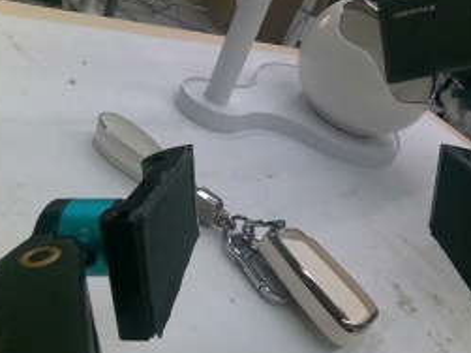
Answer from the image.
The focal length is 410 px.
the cream key fob near 331,297 depth value:
7.6 in
true length of the cream key fob near 331,297:
2.6 in
